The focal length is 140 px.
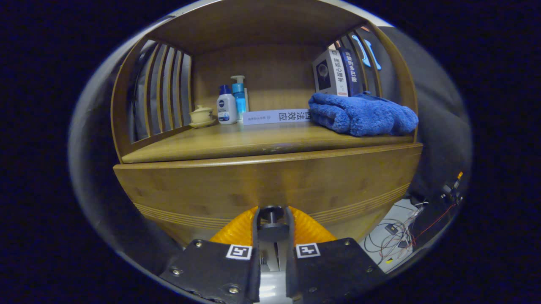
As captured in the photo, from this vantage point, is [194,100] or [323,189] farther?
[194,100]

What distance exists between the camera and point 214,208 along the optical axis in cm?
13.2

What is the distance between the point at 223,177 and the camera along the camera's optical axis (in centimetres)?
12.2

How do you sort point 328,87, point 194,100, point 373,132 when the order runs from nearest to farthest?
point 373,132 → point 328,87 → point 194,100

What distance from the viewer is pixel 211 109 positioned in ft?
1.100

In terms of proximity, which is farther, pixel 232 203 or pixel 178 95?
pixel 178 95

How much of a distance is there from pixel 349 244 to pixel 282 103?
1.551 ft

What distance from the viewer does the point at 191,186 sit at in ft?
0.402

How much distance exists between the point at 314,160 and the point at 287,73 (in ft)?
1.472

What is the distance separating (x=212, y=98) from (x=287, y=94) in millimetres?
265

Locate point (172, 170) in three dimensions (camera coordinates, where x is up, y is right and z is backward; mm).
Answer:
(-15, -107, -115)

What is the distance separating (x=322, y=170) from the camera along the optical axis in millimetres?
129

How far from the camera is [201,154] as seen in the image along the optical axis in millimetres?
127

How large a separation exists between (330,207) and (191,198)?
0.166m

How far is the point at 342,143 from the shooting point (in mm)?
138

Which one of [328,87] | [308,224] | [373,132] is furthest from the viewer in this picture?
[328,87]

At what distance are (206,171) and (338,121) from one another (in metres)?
0.156

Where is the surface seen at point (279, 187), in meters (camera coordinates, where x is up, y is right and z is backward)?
(-0.033, 0.005, -0.131)

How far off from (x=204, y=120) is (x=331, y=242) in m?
0.391

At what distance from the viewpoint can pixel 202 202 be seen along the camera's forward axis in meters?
0.129

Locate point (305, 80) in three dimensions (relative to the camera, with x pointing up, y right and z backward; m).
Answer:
(0.319, 0.114, -0.413)

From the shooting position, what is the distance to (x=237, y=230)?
92mm

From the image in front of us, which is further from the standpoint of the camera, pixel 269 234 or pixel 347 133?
pixel 347 133
